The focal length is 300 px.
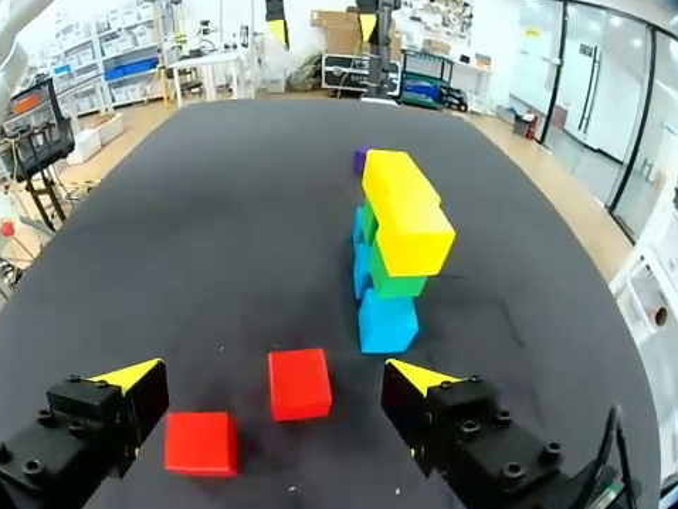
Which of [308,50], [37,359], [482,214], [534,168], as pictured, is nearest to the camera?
[37,359]

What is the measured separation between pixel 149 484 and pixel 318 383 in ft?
0.369

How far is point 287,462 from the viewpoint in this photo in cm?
12.8

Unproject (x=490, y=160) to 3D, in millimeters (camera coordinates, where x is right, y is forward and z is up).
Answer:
(267, 455, 159)

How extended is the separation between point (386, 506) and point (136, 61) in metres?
4.811

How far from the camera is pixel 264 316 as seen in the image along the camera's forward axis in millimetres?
196

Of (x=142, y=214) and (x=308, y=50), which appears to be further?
(x=308, y=50)

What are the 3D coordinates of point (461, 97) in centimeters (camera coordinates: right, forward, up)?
(186.3, 365.7, 223.3)

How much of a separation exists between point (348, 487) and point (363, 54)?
12.737 feet

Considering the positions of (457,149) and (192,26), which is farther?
(192,26)

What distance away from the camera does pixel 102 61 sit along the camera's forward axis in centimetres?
265.2

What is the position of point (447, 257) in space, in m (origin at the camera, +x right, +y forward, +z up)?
(0.100, 0.262, -0.002)

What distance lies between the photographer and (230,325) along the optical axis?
0.188 meters

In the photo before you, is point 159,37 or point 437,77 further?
point 437,77

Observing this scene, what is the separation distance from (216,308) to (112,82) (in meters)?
4.956

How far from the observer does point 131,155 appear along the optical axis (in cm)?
37.0

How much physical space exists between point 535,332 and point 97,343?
34.1cm

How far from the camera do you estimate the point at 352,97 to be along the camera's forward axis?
3.342m

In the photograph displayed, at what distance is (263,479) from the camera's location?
11.9cm

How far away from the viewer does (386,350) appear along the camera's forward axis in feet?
0.603

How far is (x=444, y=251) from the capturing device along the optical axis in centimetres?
14.6

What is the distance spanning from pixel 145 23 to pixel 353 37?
277.9 centimetres

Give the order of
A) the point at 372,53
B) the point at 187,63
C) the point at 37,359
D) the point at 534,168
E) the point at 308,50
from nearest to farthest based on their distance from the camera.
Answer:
1. the point at 37,359
2. the point at 187,63
3. the point at 372,53
4. the point at 534,168
5. the point at 308,50
